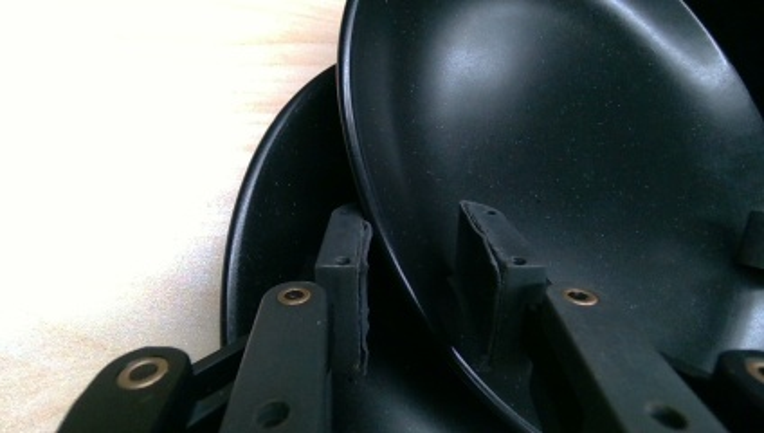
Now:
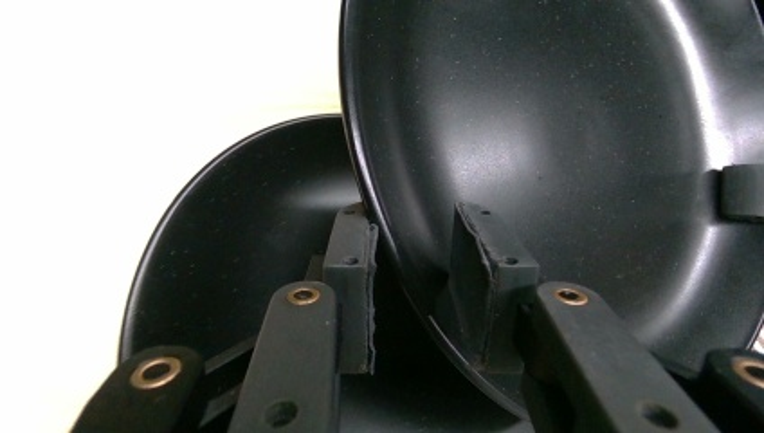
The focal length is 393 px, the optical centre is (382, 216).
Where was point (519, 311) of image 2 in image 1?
on the gripper
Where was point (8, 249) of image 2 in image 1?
[56, 165]
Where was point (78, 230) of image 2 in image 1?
[138, 151]
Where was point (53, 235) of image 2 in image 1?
[109, 154]
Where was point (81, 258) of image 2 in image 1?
[143, 186]
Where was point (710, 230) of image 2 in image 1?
out of view
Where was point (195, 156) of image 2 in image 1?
[269, 81]
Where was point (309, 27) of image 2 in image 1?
out of view
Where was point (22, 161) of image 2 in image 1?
[71, 60]
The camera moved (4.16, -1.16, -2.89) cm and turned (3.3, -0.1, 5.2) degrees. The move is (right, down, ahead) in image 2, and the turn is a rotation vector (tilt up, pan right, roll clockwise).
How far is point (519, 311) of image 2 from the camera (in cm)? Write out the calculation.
In image 1: it moves with the camera, so can't triangulate
Depth by eye ≈ 7.6 cm
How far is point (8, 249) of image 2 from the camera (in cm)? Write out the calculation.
In image 1: (56, 165)
Lens distortion: small
With the camera's turn undone = (56, 165) rotated by (-3.3, 0.1, -5.2) degrees = (56, 217)
Disparity in x = 56 - 8 = 48 px
Pixels from centre = 56 - 382 = -326 px
Depth = (focal length × move right - pixels from centre × move ahead) / disparity = (393 × 4.16 - (-326) × (-2.89)) / 48 = (1634.88 - 942.14) / 48 = 692.74 / 48 = 14.4 cm
